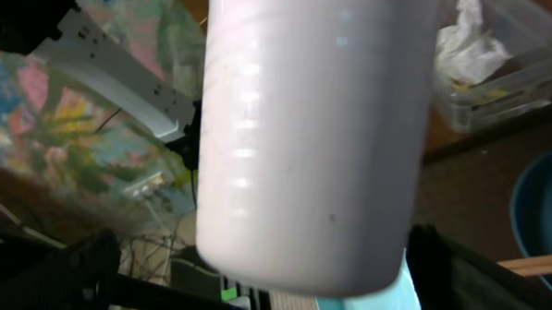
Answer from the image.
<question>How far in the gripper's pointing direction does the light blue bowl at pixel (533, 196) lie beyond the fingertips in m?</question>
<answer>Around 0.19 m</answer>
<question>The light blue bowl at pixel (533, 196) right of the gripper? Reply YES or NO.</question>
<answer>YES</answer>
